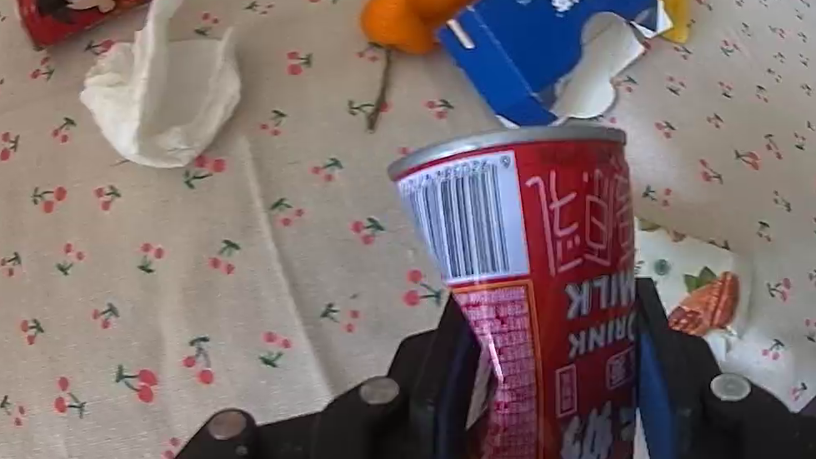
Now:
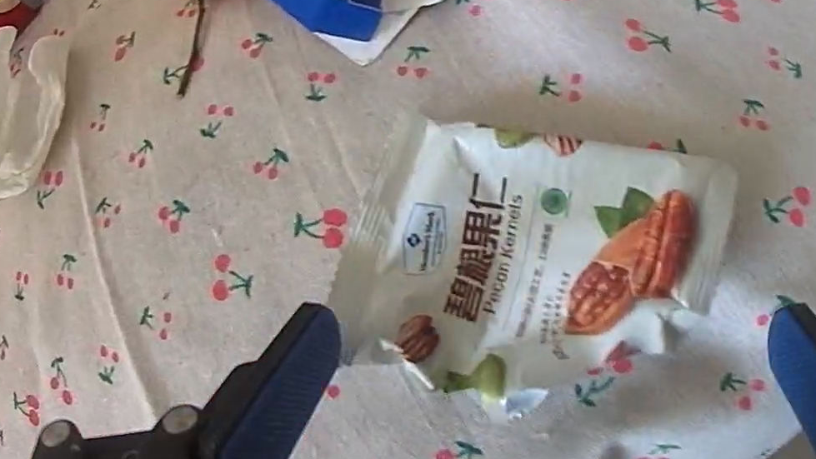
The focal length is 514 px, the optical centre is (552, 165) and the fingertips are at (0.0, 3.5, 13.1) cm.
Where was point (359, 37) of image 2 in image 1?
[530, 127]
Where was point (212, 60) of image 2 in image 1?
[398, 108]
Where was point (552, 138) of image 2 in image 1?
[669, 231]
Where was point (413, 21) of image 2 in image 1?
[562, 125]
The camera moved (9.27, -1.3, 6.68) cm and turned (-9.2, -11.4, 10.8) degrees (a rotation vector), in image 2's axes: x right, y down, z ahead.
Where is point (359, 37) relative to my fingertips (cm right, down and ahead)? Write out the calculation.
Same point in image 1: (530, 127)
Lens distortion: significant, but it mostly cancels in the depth
Corrected for the turn = (530, 127) rotated by (9.2, 11.4, -10.8) degrees = (618, 37)
Disparity in x = 618 - 359 = 259 px
Pixels from centre = 618 - 552 = 66 px
Depth = (focal length * move right - pixels from centre * move ahead) / disparity = (514 * 9.27 - 66 * 6.68) / 259 = (4764.78 - 440.88) / 259 = 4323.9 / 259 = 16.7 cm
Right of the camera ~ -6.7 cm
Down from the camera ~ -4.5 cm
Offset = (right, down, depth) - fingertips = (-6.7, -4.5, 16.7) - (0.0, 3.5, 13.1) = (-6.7, -8.0, 3.6) cm
If I closed now, would that point be between the fingertips? no
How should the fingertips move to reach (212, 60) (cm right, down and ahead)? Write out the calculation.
Same point in image 1: (398, 108)
Lens distortion: too large to triangulate
Estimated depth ~ 15.3 cm
Right of the camera ~ -12.3 cm
Down from the camera ~ -3.8 cm
Offset = (right, down, depth) - fingertips = (-12.3, -3.8, 15.3) - (0.0, 3.5, 13.1) = (-12.3, -7.3, 2.2) cm
If I closed now, would that point be between the fingertips? no
